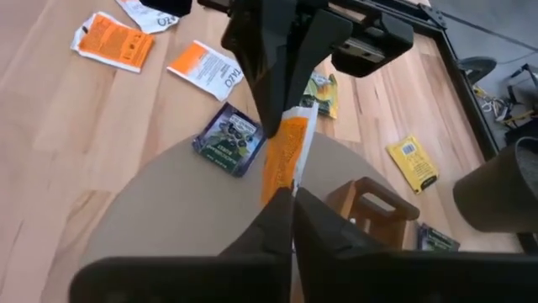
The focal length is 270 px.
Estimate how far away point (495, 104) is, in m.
2.237
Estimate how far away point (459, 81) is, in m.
0.528
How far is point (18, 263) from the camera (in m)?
0.207
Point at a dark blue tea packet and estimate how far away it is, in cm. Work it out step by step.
Location: (230, 140)
Opposite edges: (209, 125), (254, 156)
Span in pixels = sqrt((254 - 209)^2 + (156 - 125)^2) = 55 px
True span: about 6.2 cm
Depth = focal length * true span / span in pixels = 270 * 6.2 / 55 = 30.4 cm
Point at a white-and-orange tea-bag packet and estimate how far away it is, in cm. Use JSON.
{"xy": [288, 146], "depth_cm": 14.4}
